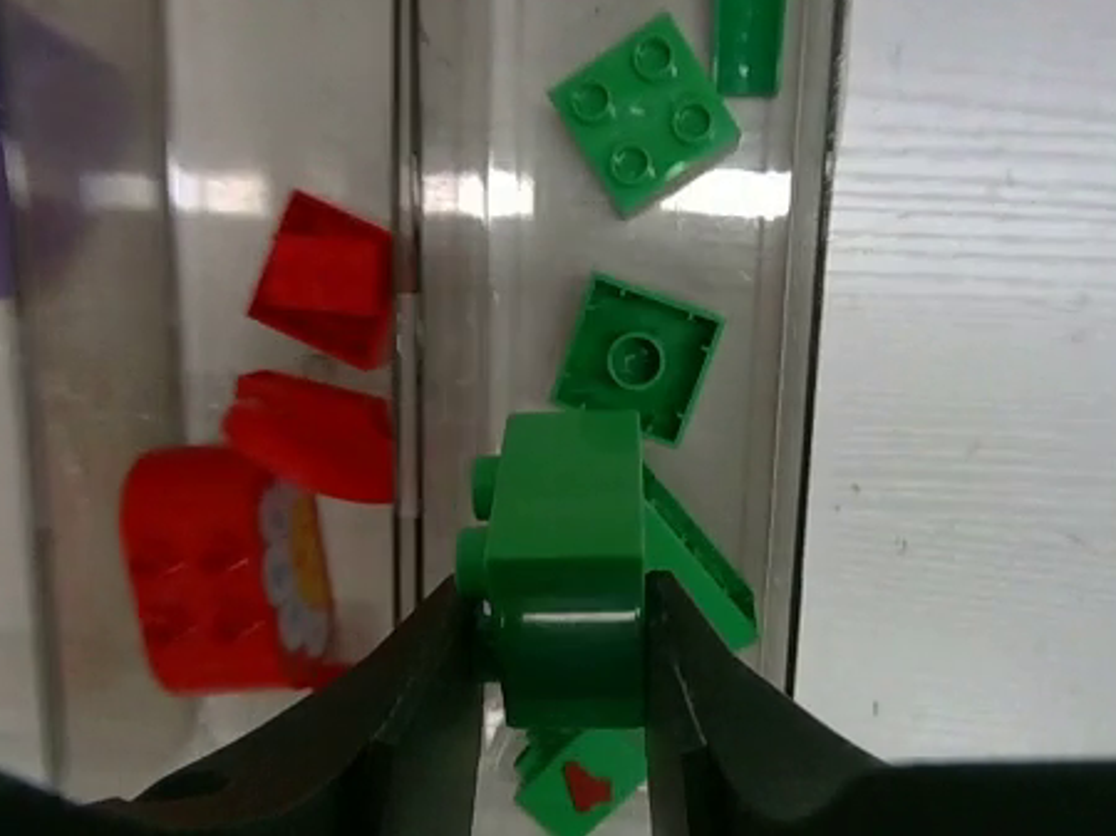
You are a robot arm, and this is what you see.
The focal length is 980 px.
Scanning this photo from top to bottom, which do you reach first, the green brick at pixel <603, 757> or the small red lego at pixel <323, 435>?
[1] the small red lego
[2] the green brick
[1] the small red lego
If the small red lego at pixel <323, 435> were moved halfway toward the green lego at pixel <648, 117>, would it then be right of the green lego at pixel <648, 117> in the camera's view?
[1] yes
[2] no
[2] no
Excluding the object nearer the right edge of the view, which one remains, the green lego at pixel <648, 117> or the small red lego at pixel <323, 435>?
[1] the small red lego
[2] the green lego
[1] the small red lego
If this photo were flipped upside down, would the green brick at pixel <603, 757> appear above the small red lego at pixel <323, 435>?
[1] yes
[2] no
[1] yes
